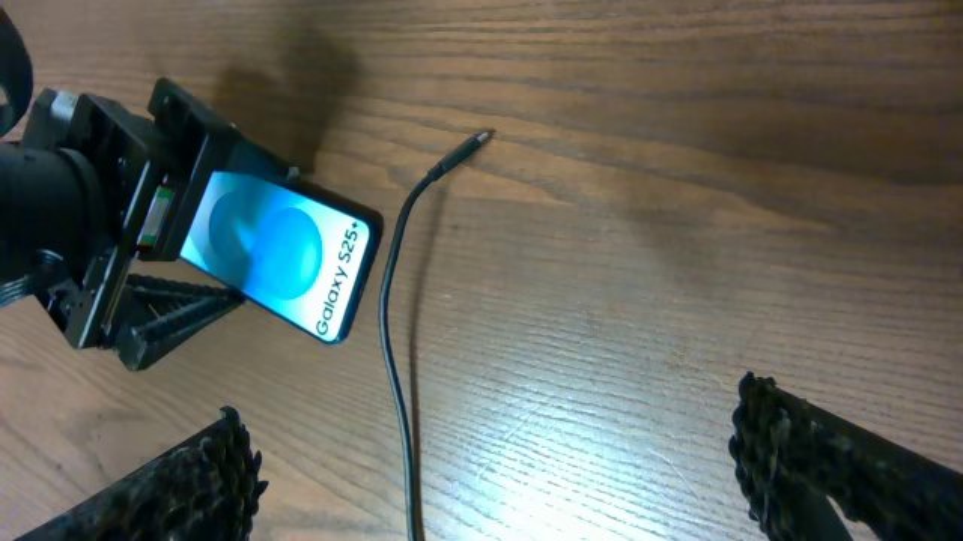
In the gripper's forward direction, the gap from the tips to the phone measures 19.8 cm.
To be in line with the phone, the fingertips should slide 11.9 cm left.
